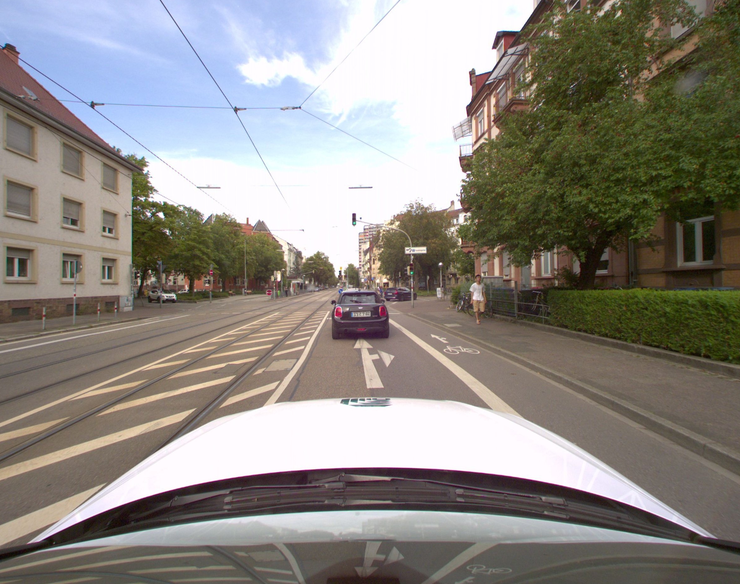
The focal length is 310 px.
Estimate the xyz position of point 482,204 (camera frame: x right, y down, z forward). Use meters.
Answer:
(3.39, -2.60, 9.22)

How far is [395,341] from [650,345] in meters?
5.37

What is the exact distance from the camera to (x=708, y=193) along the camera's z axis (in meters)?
5.07

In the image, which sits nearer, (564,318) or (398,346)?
(398,346)

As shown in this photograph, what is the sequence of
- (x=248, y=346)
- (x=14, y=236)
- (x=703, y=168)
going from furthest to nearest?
(x=14, y=236) → (x=248, y=346) → (x=703, y=168)

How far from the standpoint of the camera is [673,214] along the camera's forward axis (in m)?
8.97

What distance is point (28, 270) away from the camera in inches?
568

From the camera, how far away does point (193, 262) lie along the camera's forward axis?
128ft

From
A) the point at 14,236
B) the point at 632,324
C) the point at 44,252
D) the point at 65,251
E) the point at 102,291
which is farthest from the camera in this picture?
the point at 102,291

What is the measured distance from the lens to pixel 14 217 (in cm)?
1349

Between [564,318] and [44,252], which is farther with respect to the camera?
[44,252]

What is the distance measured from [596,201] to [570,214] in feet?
2.27

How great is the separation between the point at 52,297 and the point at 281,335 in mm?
14826

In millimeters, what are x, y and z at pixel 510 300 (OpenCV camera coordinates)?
(5259, 292, 11633)

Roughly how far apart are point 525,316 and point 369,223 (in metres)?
13.1

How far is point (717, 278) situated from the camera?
917cm

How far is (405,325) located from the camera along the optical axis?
39.1ft

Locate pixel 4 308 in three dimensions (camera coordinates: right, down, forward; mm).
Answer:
(-16397, 706, 13203)

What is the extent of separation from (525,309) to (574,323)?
348cm

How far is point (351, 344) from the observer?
813 cm

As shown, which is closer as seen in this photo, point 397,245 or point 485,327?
point 485,327

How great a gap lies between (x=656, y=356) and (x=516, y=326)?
4.51 meters

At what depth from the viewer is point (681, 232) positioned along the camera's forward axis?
1143cm
